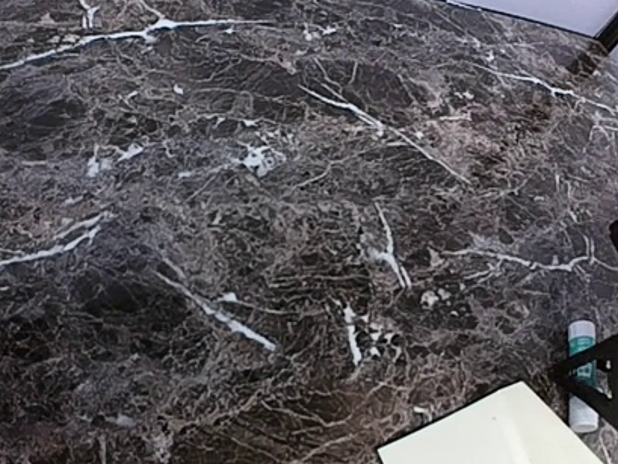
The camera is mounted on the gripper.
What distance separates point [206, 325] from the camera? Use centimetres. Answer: 29.9 cm
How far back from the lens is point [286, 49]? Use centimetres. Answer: 45.1 cm
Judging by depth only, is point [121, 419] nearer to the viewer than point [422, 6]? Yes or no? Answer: yes
